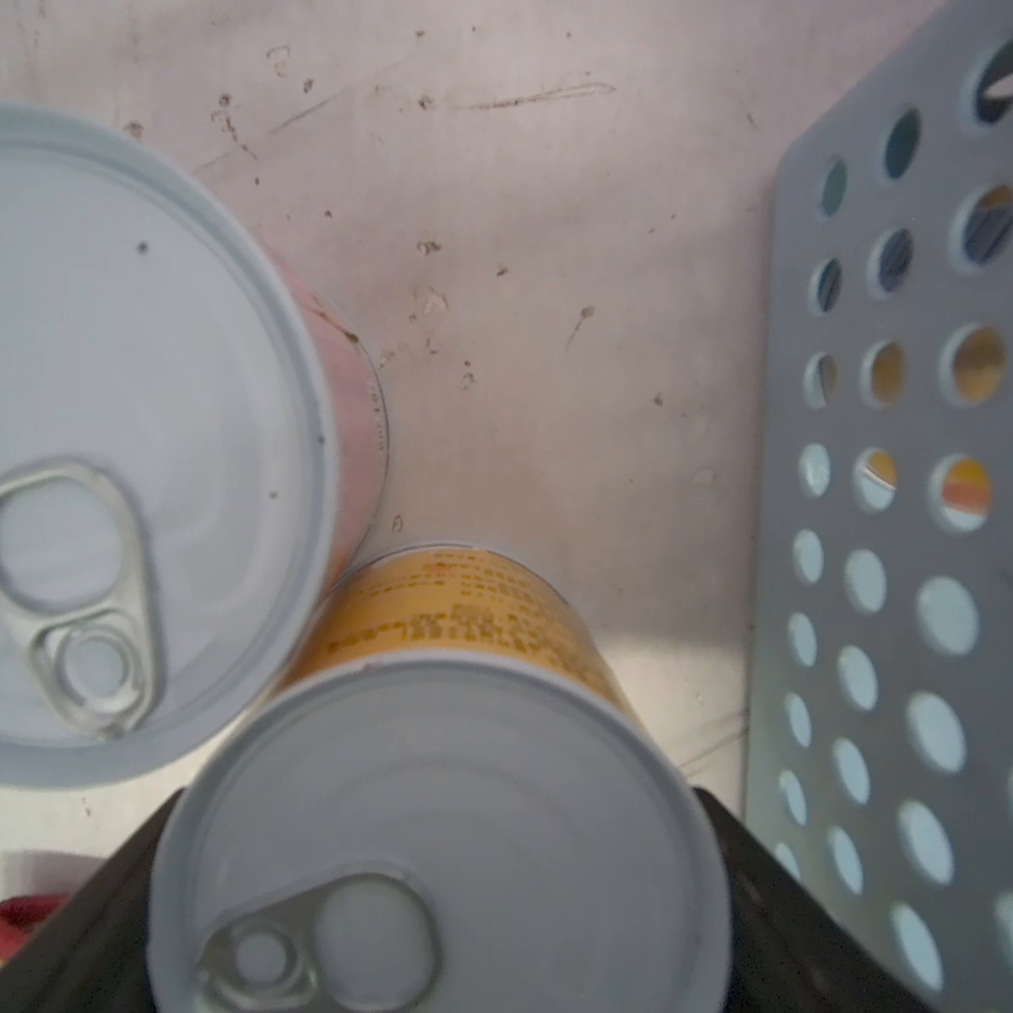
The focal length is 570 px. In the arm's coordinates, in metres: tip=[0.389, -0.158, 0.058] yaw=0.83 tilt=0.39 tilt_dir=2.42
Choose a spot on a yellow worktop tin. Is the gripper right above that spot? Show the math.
Yellow worktop tin: at (440, 832)
Going straight down, the gripper lands at: (448, 821)
Error right in the picture ~ -0.002 m
Error up in the picture ~ 0.012 m
Picture right, in the arm's axes = (cos(yaw), sin(yaw)) = (cos(0.83), sin(0.83)) = (0.675, 0.738)
Picture up, in the arm's axes = (-sin(yaw), cos(yaw)) = (-0.738, 0.675)
Move = error right * picture right + error up * picture up = -0.002 * (0.675, 0.738) + 0.012 * (-0.738, 0.675) = (-0.010, 0.007) m
New position = tip + move = (0.389, -0.158) + (-0.010, 0.007) = (0.379, -0.151) m
Length of the move = sqrt((-0.010)**2 + 0.007**2) = 0.012 m
Lined up (within 0.02 m)? 0.012 < 0.02, so yes
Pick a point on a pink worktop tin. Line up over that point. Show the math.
Pink worktop tin: at (19, 438)
Going straight down, the gripper lands at: (448, 821)
Error right in the picture ~ -0.050 m
Error up in the picture ~ 0.060 m
Picture right, in the arm's axes = (cos(yaw), sin(yaw)) = (cos(0.83), sin(0.83)) = (0.675, 0.738)
Picture up, in the arm's axes = (-sin(yaw), cos(yaw)) = (-0.738, 0.675)
Move = error right * picture right + error up * picture up = -0.050 * (0.675, 0.738) + 0.060 * (-0.738, 0.675) = (-0.078, 0.004) m
New position = tip + move = (0.389, -0.158) + (-0.078, 0.004) = (0.311, -0.154) m
Length of the move = sqrt((-0.078)**2 + 0.004**2) = 0.078 m
Lined up before moving (within 0.02 m)? 0.078 >= 0.02, so no
